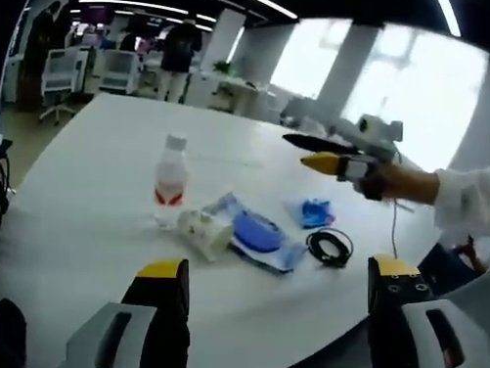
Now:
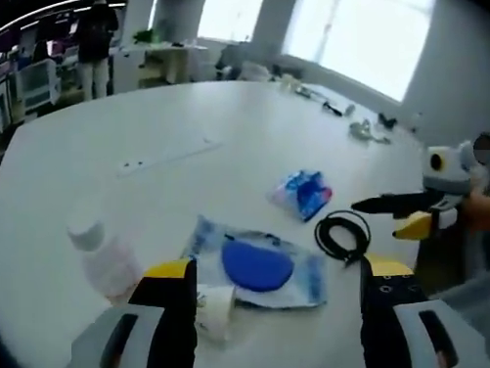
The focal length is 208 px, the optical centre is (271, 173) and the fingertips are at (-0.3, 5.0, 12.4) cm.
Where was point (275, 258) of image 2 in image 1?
[269, 236]
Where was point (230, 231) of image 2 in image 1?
[246, 210]
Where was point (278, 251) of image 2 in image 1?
[273, 233]
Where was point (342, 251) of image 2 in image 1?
[324, 254]
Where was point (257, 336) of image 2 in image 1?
[234, 270]
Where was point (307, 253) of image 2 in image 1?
[294, 244]
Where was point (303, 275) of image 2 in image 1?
[284, 253]
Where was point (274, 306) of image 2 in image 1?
[255, 259]
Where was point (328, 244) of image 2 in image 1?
[314, 246]
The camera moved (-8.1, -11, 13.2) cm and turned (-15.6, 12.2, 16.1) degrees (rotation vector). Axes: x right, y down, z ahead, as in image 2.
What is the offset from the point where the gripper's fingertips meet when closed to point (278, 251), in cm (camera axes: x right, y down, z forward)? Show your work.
Match in image 1: (273, 233)
Lens distortion: small
Corrected for the turn = (273, 233) rotated by (15.6, -12.2, -16.1) degrees = (238, 179)
Parallax in y = 179 - 251 = -72 px
Pixels from centre = 179 - 173 = 6 px
Depth = (focal length × move down - pixels from centre × move ahead) / parallax = (208 × (-11) - 6 × 13.2) / (-72) = (-2288 - 79.2) / (-72) = -2367.2 / (-72) = 32.9 cm
Right of the camera ≈ 1.1 cm
Down from the camera ≈ 12.8 cm
From the fingertips = (right, down, depth) - fingertips = (1.1, 12.8, 32.9) - (-0.3, 5.0, 12.4) = (1.4, 7.8, 20.5) cm
Would closing now pinch that exact spot? no
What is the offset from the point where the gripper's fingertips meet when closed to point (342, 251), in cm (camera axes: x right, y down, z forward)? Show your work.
Match in image 1: (324, 254)
Lens distortion: large, but it has little effect on this depth
Corrected for the turn = (324, 254) rotated by (15.6, -12.2, -16.1) degrees = (288, 182)
Parallax in y = 182 - 251 = -69 px
Pixels from centre = 182 - 173 = 9 px
Depth = (focal length × move down - pixels from centre × move ahead) / parallax = (208 × (-11) - 9 × 13.2) / (-69) = (-2288 - 118.8) / (-69) = -2406.8 / (-69) = 34.9 cm
Right of the camera ≈ 13.1 cm
Down from the camera ≈ 14.2 cm
From the fingertips = (right, down, depth) - fingertips = (13.1, 14.2, 34.9) - (-0.3, 5.0, 12.4) = (13.4, 9.2, 22.5) cm
Would closing now pinch that exact spot? no
